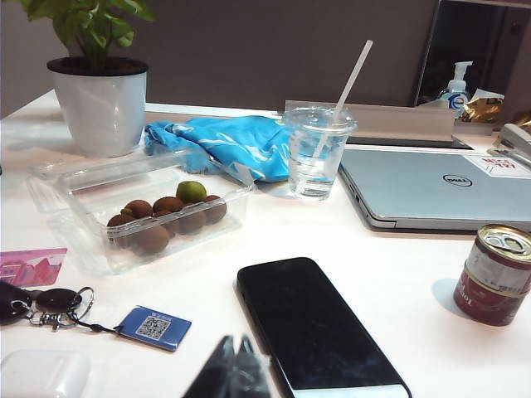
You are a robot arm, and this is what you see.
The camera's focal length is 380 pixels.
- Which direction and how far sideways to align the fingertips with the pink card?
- 218mm left.
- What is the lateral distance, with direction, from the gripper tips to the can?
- 192mm right.
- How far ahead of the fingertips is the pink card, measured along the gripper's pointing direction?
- Approximately 205mm.
